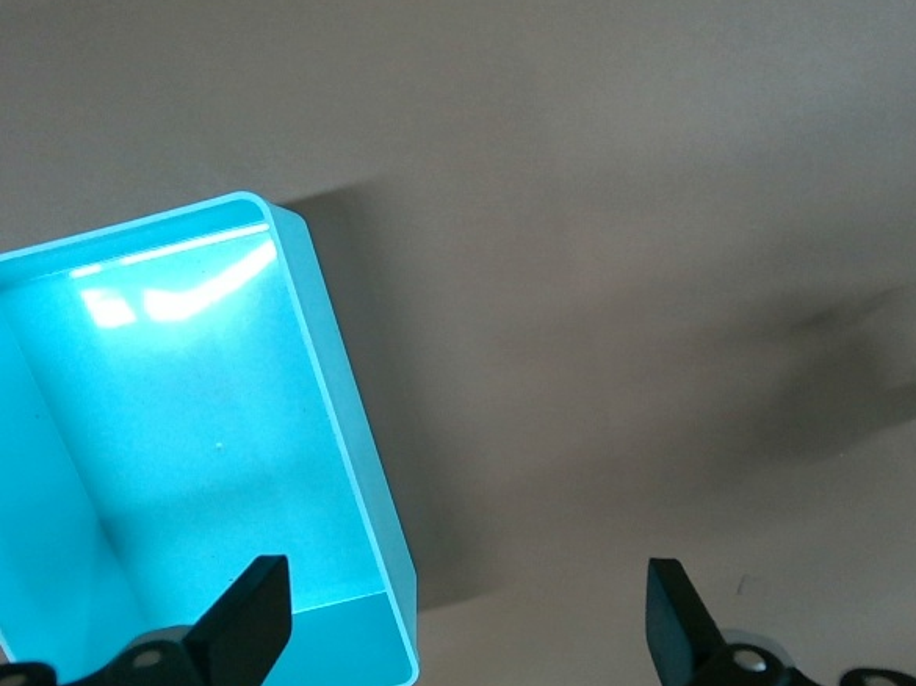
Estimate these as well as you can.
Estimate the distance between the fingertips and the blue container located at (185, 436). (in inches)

14.2 inches

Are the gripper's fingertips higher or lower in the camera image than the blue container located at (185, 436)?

lower

